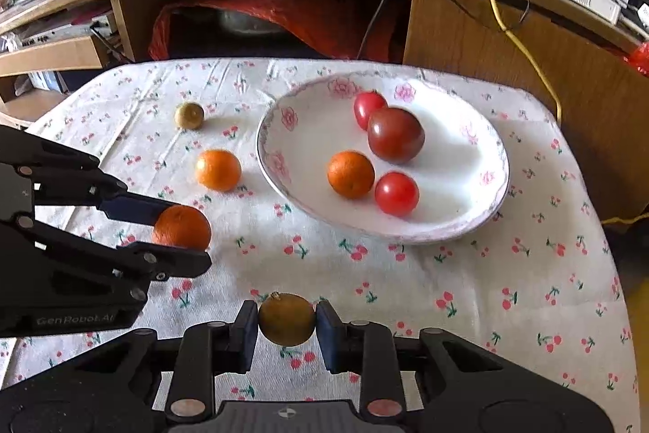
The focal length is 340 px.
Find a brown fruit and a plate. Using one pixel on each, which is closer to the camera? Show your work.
Brown fruit: at (286, 319), depth ~ 12.6 cm
Plate: at (484, 199), depth ~ 18.2 cm
Comparison: 12.6 < 18.2
Closer to the camera: brown fruit
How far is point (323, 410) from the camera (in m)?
0.056
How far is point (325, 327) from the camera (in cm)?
10.9
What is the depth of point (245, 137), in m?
0.265
